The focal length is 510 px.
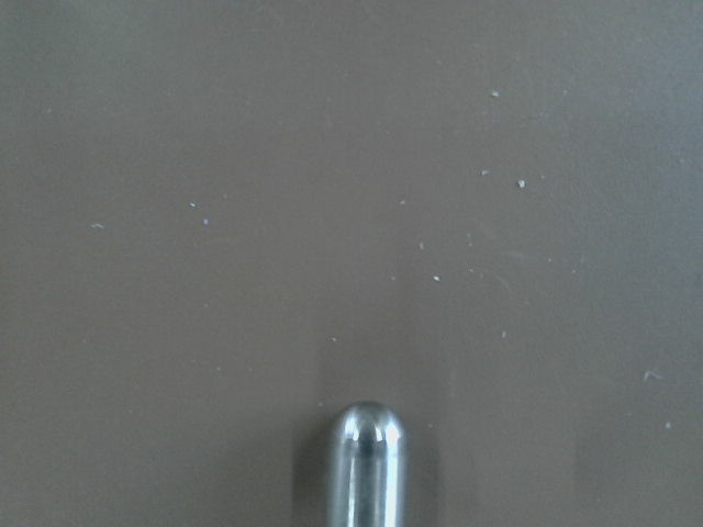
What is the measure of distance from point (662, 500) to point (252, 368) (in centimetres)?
13.9

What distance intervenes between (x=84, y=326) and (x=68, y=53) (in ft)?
0.296

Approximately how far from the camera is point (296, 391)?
0.538ft

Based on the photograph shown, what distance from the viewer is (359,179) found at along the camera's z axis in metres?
0.167

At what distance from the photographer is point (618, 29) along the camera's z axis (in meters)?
0.169

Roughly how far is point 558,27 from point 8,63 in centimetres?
18.3

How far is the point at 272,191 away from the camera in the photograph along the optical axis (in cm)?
16.7

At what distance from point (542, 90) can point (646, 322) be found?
0.272 ft

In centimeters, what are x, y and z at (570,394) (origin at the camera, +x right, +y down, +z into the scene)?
(7.0, 4.1, 16.5)

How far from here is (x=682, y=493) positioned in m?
0.163

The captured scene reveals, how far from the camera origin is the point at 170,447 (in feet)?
0.535

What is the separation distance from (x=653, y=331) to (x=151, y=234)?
166 millimetres

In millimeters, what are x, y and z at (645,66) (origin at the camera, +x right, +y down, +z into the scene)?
(97, -67, 169)

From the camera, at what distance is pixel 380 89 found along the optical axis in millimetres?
168

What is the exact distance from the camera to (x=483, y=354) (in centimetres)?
16.5

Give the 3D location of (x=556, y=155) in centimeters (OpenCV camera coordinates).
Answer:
(6.7, -3.6, 16.8)

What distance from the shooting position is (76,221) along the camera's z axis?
0.166 metres

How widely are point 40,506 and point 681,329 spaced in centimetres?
21.4
